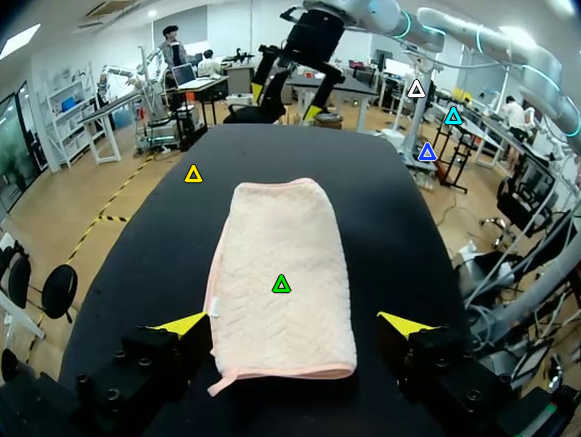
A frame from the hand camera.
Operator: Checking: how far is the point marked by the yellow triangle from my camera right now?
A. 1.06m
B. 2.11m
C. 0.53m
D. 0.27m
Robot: C
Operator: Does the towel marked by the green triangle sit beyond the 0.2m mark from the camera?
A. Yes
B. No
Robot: A
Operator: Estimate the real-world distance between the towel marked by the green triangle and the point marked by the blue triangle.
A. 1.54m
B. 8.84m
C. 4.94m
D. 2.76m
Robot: D
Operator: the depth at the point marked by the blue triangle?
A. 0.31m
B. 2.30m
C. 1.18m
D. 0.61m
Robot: B
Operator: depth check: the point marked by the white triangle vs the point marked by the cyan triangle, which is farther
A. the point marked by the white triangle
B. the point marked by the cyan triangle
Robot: A
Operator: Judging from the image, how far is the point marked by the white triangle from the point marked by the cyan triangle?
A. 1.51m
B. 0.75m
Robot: B
